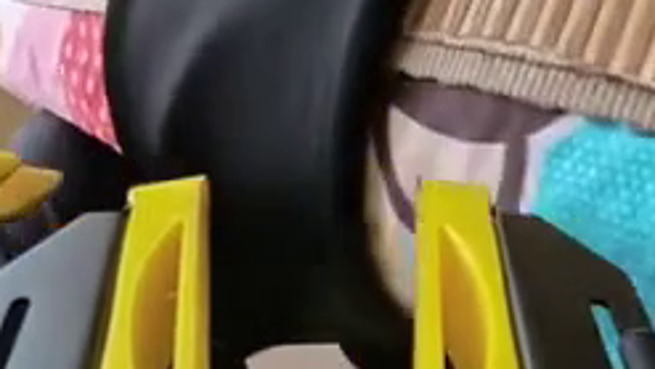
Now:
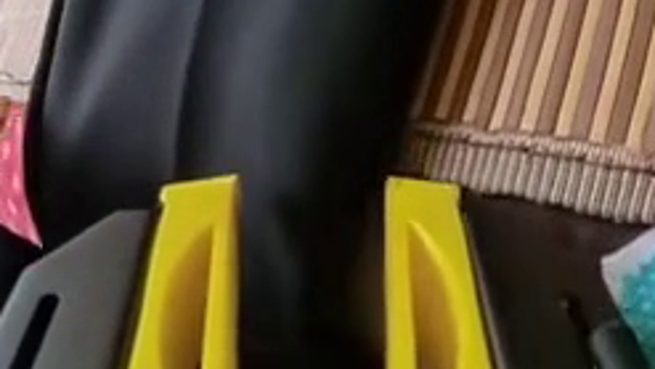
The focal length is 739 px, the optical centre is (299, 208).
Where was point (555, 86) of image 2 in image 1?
out of view
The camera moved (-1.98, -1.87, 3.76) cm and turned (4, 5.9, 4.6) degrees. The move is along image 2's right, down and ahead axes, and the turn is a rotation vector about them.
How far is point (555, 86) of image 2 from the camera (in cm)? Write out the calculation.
In image 1: out of view, so can't triangulate
Estimated depth ≈ 14.7 cm
